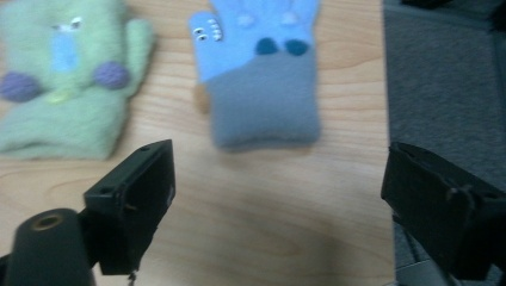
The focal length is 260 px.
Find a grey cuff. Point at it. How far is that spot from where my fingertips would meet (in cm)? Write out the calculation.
Where the fingertips would meet: at (273, 157), depth ≈ 11.2 cm
Grey cuff: at (263, 72), depth ≈ 14.3 cm
Forward = object depth − fingertip depth = 14.3 − 11.2 = 3.1 cm
Right of the fingertips ≈ -0.3 cm
Down from the fingertips ≈ -4.6 cm
Total distance = √(forward² + right² + down²) = √(3.1² + (-0.3)² + (-4.6)²) = 5.6 cm
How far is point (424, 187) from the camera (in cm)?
7.2
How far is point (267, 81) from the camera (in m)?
0.139
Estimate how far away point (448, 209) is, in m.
0.064
